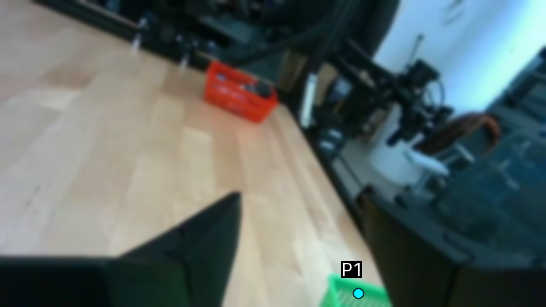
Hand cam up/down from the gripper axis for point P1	Down
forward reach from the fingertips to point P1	92mm
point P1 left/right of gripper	Right
